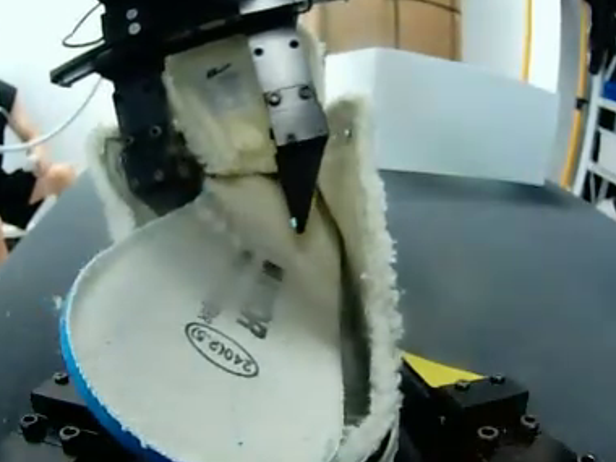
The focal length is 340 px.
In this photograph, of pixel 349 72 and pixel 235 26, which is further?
pixel 349 72

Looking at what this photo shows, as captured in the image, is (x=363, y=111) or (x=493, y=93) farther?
(x=493, y=93)

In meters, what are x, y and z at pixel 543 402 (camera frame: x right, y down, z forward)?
(0.107, 0.075, 0.111)

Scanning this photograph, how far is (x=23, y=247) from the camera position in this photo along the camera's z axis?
0.642 ft

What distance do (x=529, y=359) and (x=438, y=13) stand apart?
1760mm

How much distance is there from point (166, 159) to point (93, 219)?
171 mm

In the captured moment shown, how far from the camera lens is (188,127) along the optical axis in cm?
13.5

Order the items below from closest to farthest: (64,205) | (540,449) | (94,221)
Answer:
(540,449)
(94,221)
(64,205)

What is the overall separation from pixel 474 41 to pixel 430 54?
0.312 metres

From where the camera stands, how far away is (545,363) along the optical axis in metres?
0.133

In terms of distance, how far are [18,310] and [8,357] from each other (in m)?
0.039

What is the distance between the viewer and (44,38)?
1.103 metres

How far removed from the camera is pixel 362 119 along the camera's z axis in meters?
0.118

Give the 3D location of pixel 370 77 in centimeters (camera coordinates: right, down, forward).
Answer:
(7.3, -17.6, 36.2)

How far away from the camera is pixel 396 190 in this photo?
337mm

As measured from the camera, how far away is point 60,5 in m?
1.054

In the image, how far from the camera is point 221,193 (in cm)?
13.7

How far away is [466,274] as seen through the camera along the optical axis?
0.205 metres

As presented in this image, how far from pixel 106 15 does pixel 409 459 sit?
210 mm

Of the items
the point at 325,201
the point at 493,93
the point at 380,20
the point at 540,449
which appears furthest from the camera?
the point at 380,20

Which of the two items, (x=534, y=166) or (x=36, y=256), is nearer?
(x=36, y=256)

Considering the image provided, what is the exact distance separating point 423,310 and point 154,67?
175 millimetres

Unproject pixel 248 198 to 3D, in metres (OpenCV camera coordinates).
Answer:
(-0.024, -0.013, 0.139)
